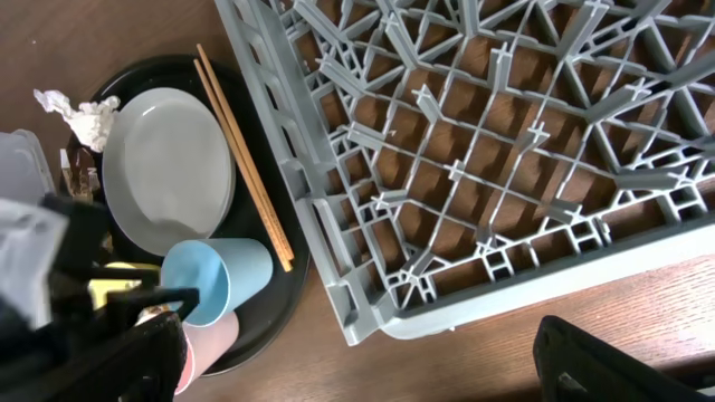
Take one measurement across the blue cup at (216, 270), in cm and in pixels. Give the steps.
Actual size ≈ 6.8 cm
Edges: (196, 240), (239, 304)
Apparent size = sqrt((239 - 196)^2 + (304 - 240)^2) = 77 px
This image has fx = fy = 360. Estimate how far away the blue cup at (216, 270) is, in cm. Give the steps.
Distance from the camera = focal length * actual size / apparent size = 360 * 6.8 / 77 = 31.8 cm
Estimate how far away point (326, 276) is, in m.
0.254
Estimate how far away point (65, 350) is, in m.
0.206
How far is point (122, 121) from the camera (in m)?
0.423
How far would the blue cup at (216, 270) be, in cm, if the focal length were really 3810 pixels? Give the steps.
Distance from the camera = focal length * actual size / apparent size = 3810 * 6.8 / 77 = 336.5 cm
